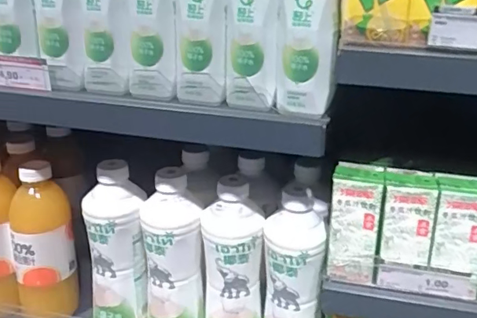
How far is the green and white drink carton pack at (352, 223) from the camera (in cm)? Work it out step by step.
Edge pixels: (359, 163), (345, 281)
Actual span ~ 14.0 cm
Apparent span = sqrt((359 - 345)**2 + (281 - 163)**2) = 119 px
Focal length ~ 470 px
Depth = focal length * actual span / apparent span = 470 * 14.0 / 119 = 55.3 cm
